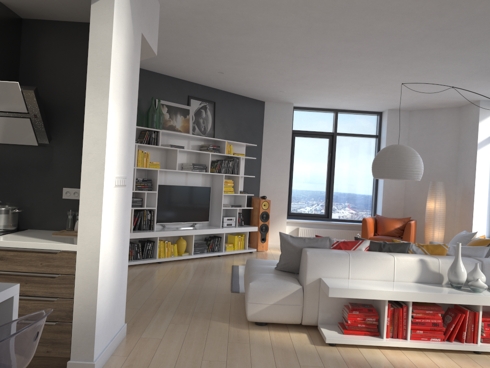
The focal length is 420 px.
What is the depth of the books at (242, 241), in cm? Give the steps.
Edges: (240, 233), (243, 249)
Actual size ≈ 30.4 cm
Apparent size = √((243 − 240)² + (249 − 233)²) = 16 px
Distance = focal length × actual size ÷ apparent size = 420 × 30.4 ÷ 16 = 798.0 cm
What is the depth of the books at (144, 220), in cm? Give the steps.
Edges: (144, 209), (143, 230)
Actual size ≈ 31.7 cm
Apparent size = √((144 − 143)² + (230 − 209)²) = 21 px
Distance = focal length × actual size ÷ apparent size = 420 × 31.7 ÷ 21 = 634.0 cm
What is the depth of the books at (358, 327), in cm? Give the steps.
Edges: (338, 323), (376, 326)
Actual size ≈ 33.5 cm
Apparent size = √((376 − 338)² + (326 − 323)²) = 38 px
Distance = focal length × actual size ÷ apparent size = 420 × 33.5 ÷ 38 = 370.3 cm
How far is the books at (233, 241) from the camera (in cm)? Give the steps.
Edges: (234, 235), (234, 250)
Actual size ≈ 28.4 cm
Apparent size = 250 − 235 = 15 px
Distance = focal length × actual size ÷ apparent size = 420 × 28.4 ÷ 15 = 795.2 cm
